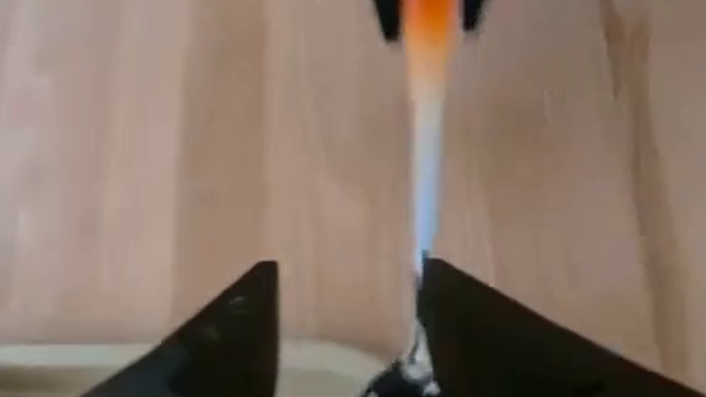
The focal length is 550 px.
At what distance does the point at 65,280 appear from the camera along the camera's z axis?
26.6 centimetres

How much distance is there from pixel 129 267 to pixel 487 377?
21.6cm

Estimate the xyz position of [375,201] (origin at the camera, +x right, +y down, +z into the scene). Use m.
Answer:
(0.008, 0.001, 0.220)

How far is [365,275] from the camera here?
21.4 centimetres

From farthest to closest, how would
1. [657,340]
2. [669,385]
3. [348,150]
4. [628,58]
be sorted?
[348,150] → [628,58] → [657,340] → [669,385]

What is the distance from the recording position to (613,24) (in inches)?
8.05

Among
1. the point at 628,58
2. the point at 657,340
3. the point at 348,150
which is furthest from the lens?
the point at 348,150

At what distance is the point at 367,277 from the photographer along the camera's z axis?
0.701ft

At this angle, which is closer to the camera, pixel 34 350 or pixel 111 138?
pixel 34 350

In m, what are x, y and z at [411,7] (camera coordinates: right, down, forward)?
(0.013, -0.044, 0.128)

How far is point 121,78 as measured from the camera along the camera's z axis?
28.4 centimetres

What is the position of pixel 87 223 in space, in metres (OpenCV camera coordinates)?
(-0.136, 0.013, 0.269)

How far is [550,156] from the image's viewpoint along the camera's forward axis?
20.1 centimetres

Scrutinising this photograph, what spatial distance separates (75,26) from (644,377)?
335 mm

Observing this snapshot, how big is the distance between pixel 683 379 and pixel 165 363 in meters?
0.17

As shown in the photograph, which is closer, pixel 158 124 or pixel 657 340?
pixel 657 340

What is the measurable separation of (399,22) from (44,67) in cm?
26.4

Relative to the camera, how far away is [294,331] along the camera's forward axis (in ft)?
0.72

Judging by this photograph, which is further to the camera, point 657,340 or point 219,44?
point 219,44

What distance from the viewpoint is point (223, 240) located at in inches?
9.42

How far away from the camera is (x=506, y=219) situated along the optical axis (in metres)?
0.20

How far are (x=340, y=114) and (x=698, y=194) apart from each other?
13.0 cm

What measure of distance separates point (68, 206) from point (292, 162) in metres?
0.13
